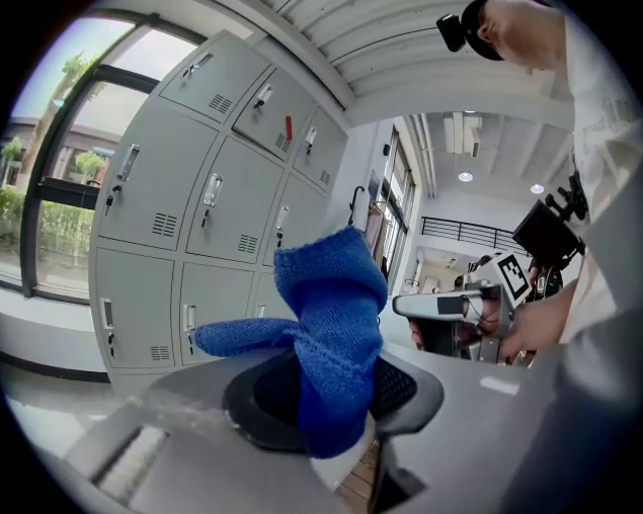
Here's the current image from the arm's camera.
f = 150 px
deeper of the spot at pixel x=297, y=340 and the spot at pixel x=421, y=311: The spot at pixel x=421, y=311.
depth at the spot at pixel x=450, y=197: 167.2 inches.
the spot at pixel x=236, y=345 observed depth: 3.1 inches.
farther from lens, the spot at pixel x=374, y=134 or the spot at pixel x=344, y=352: The spot at pixel x=374, y=134.
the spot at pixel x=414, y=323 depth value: 6.4 inches.
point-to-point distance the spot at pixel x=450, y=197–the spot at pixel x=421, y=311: 252.3 inches.
